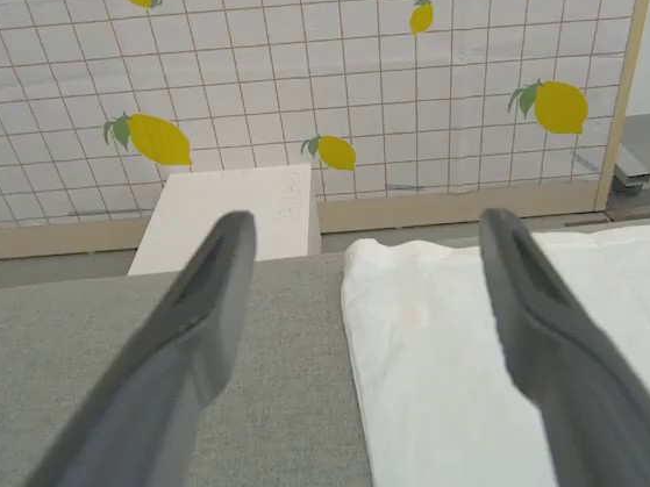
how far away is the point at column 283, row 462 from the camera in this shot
Approximately 0.253 meters
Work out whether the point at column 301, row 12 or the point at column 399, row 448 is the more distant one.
The point at column 301, row 12
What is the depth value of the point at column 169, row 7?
Approximately 0.693 meters
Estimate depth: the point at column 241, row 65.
Approximately 0.742 meters
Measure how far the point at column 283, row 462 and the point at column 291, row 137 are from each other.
Approximately 0.611 meters
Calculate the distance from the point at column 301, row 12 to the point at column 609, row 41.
Approximately 0.405 meters
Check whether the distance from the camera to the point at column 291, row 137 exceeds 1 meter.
No
